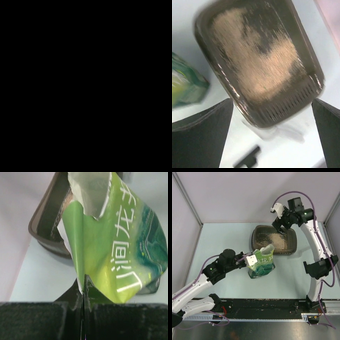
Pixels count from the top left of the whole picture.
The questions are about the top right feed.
Prompt: What is the depth gap between the gripper fingertips and the litter at [261, 69], along the approach direction only?
A: 22 centimetres B: 11 centimetres C: 43 centimetres D: 83 centimetres
Response: A: 22 centimetres

Prompt: In the approach direction, what's the distance between the fingertips and the box at [290, 107]?
A: 19 centimetres B: 11 centimetres
Response: B: 11 centimetres

Prompt: sideways move needed to align with the box at [290, 107]?
A: right by 5 centimetres B: left by 5 centimetres
Response: A: right by 5 centimetres

Prompt: The litter at [261, 69] sideways from the fingers: how far?
A: left by 4 centimetres B: right by 4 centimetres
Response: A: left by 4 centimetres

